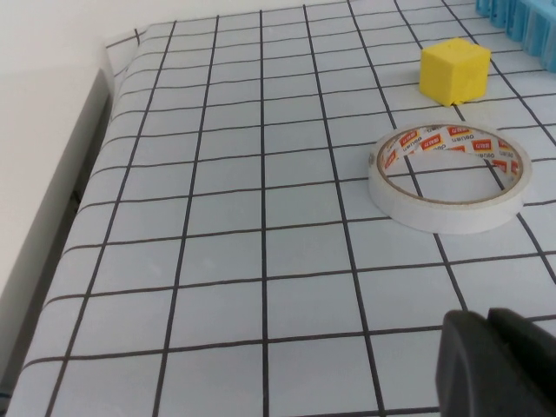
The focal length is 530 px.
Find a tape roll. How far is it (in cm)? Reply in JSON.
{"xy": [435, 216], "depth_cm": 30.3}
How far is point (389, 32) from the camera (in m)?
0.544
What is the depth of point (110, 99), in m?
0.685
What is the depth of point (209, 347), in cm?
26.5
